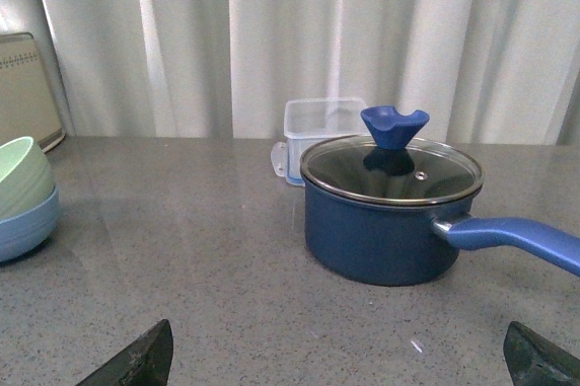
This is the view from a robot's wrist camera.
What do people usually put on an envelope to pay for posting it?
A postage stamp
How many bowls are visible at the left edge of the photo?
Two
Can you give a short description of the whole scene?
A dark blue pot with a glass lid and a long blue handle sits on a grey table, with a clear plastic container behind it. Stacked bowls and a beige spiral-bound item are at the left, and a pale curtain hangs in the background. Dark gripper tips show at the bottom corners.
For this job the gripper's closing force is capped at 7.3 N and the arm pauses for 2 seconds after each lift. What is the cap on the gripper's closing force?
The gripper's closing force is capped at 7.3 N.
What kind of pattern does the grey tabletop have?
Fine speckles
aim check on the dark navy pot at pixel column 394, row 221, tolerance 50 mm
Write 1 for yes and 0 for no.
0
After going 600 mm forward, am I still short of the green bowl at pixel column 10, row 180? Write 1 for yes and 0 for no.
0
